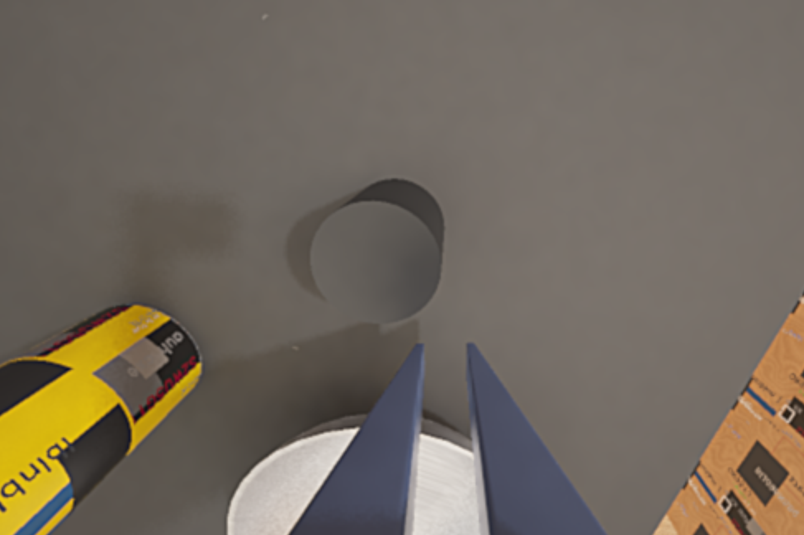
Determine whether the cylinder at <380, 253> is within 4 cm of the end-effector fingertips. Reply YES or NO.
NO

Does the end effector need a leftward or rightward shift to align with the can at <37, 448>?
left

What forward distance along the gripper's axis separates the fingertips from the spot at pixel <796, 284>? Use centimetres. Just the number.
4.8

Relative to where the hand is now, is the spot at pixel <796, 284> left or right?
right

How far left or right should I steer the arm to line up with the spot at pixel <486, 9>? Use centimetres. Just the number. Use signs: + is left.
-1.8

